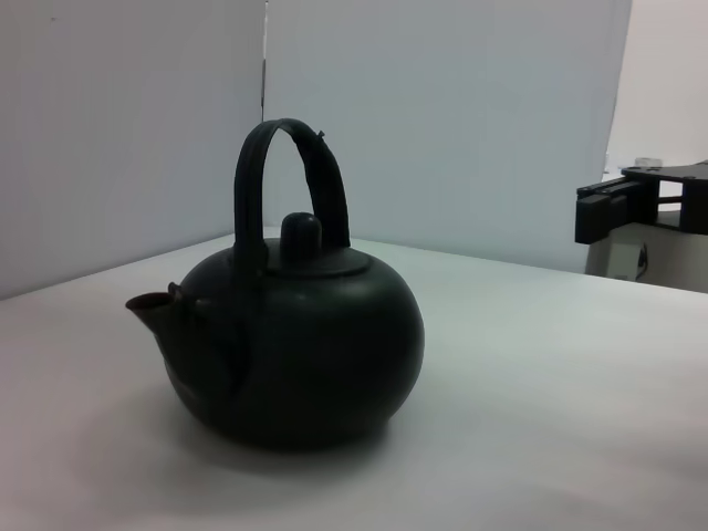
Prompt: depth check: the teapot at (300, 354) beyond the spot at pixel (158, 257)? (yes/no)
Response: No.

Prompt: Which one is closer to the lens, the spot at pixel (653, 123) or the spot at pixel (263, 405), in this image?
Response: The spot at pixel (263, 405).

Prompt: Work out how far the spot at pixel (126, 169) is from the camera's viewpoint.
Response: Approx. 624 mm.

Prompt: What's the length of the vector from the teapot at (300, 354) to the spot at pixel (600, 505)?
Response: Approx. 149 mm.

